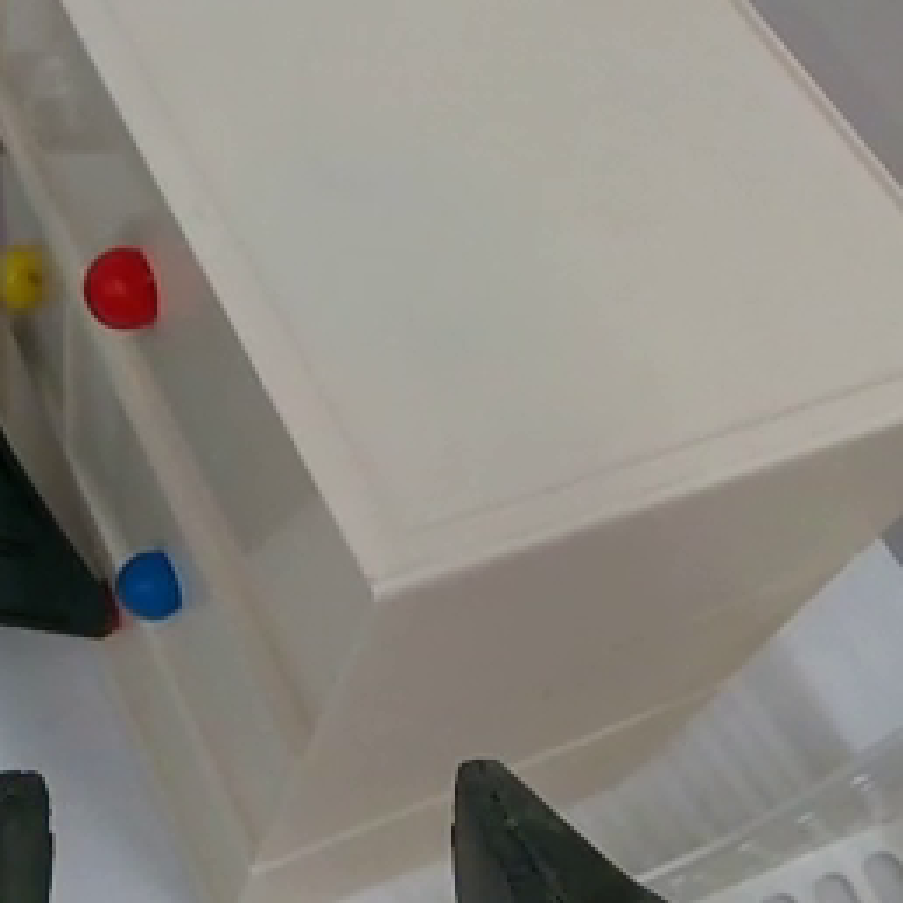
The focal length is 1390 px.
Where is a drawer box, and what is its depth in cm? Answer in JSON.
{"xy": [554, 344], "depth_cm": 28.3}
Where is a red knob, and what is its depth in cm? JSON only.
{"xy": [120, 285], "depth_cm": 31.5}
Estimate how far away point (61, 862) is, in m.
0.46
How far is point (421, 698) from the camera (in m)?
0.31
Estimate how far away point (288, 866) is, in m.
0.40
